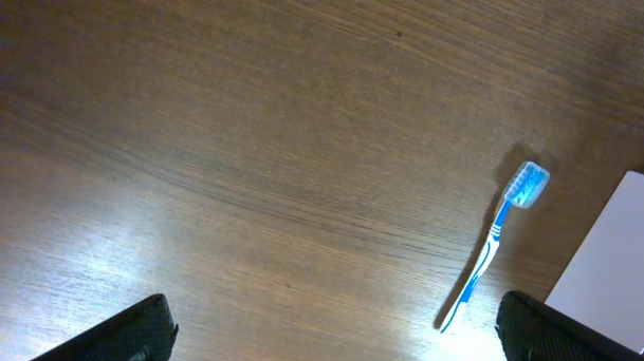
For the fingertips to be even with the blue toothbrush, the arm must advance 0.182 m.
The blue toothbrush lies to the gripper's right.
